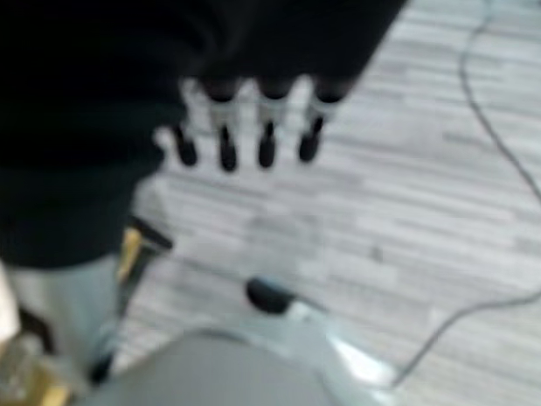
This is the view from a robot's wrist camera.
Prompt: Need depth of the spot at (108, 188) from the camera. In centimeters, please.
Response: That's 10.9 centimeters.

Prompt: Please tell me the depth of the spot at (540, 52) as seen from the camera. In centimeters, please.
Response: That's 86.3 centimeters.

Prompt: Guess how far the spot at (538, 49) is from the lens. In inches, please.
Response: The camera is 34.3 inches from the spot at (538, 49).

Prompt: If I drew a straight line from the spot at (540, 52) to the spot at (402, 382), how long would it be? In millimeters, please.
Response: approx 1017 millimeters

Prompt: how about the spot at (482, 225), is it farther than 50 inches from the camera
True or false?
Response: false

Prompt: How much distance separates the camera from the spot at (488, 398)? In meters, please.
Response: Somewhere near 0.506 meters.

